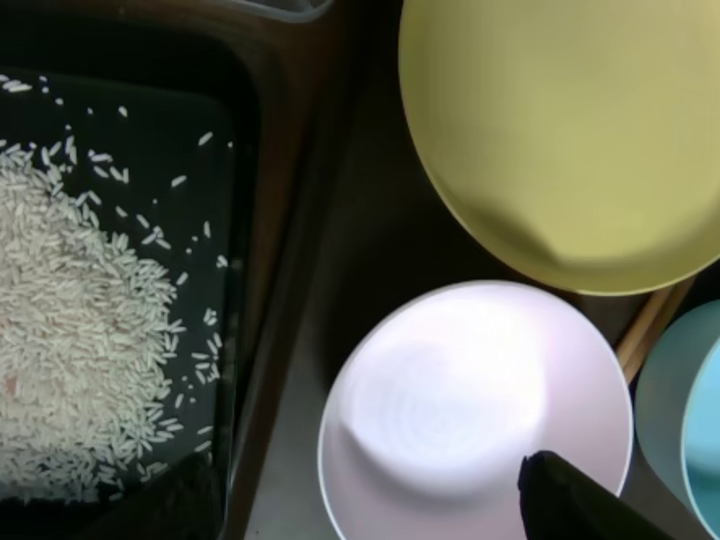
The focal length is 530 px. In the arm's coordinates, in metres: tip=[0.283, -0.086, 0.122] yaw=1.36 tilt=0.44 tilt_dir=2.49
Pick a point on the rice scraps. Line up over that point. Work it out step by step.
Rice scraps: pixel (7, 358)
Where the gripper would land: (302, 353)
Offset right in the image ≈ -0.113 m
Offset up in the image ≈ 0.000 m
Image right, in the arm's axes = (cos(yaw), sin(yaw)) = (cos(1.36), sin(1.36)) = (0.209, 0.978)
Image up, in the arm's axes = (-sin(yaw), cos(yaw)) = (-0.978, 0.209)
Move = offset right · image right + offset up · image up = -0.113 · (0.209, 0.978) + 0.000 · (-0.978, 0.209) = (-0.024, -0.111) m
Target = tip + move = (0.283, -0.086) + (-0.024, -0.111) = (0.259, -0.197) m
Distance to move = √((-0.024)² + (-0.111)²) = 0.114 m
Already lined up (within 0.02 m)? 0.114 ≥ 0.02, so no
